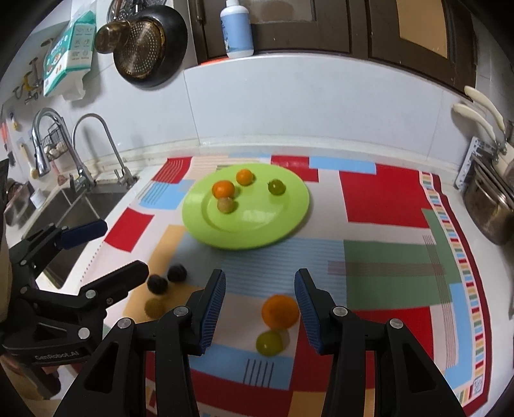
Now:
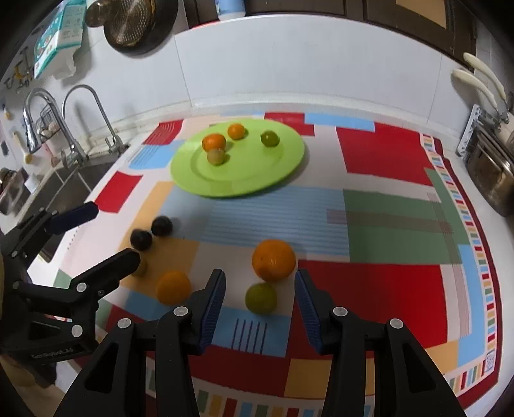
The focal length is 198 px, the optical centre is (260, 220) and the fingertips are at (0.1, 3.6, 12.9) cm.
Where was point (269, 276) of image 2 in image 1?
[275, 324]
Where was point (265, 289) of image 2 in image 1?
[272, 335]
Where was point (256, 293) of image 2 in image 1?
[265, 339]
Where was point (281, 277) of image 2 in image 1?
[286, 326]
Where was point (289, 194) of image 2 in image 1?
[294, 246]
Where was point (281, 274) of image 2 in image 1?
[286, 323]
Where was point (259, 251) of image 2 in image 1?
[267, 304]
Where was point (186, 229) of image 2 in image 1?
[199, 278]
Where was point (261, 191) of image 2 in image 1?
[268, 244]
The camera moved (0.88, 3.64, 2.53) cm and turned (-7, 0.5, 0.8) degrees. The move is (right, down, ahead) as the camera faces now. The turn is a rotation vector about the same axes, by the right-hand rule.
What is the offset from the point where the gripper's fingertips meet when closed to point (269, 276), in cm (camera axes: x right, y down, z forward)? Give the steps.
Same point in image 1: (275, 324)
Lens distortion: too large to triangulate
Depth by eye ≈ 16.8 cm
Right of the camera ≈ 0.8 cm
Down from the camera ≈ 4.9 cm
Offset = (right, down, depth) - fingertips = (0.8, 4.9, 16.8) - (0.1, 3.6, 12.9) = (0.7, 1.3, 3.9) cm
Between the fingers? no
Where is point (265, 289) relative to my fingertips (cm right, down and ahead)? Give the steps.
Same point in image 1: (272, 335)
Lens distortion: too large to triangulate
Depth by eye ≈ 16.1 cm
Right of the camera ≈ 0.5 cm
Down from the camera ≈ 5.8 cm
Offset = (right, down, depth) - fingertips = (0.5, 5.8, 16.1) - (0.1, 3.6, 12.9) = (0.4, 2.2, 3.2) cm
Between the fingers? no
